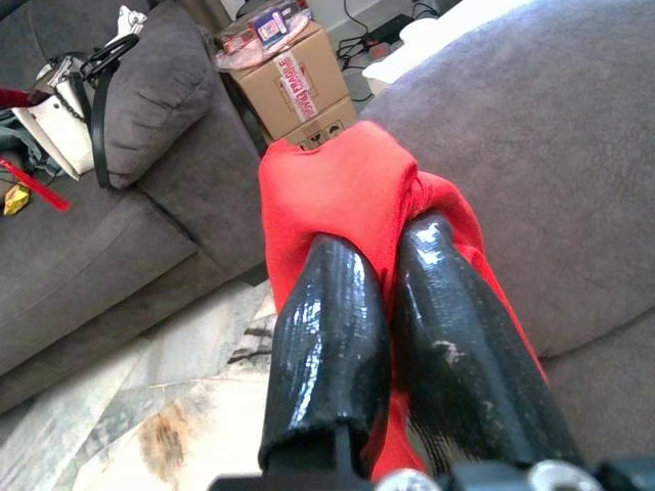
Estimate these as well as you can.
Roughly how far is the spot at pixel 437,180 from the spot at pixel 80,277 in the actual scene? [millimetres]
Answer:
884 mm.
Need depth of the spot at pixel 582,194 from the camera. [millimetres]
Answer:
244 mm.
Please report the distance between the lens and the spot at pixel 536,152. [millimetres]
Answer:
252 mm.
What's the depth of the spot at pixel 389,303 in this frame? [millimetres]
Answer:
66 mm.
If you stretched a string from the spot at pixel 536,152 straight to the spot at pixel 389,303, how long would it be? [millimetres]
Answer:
229 mm.
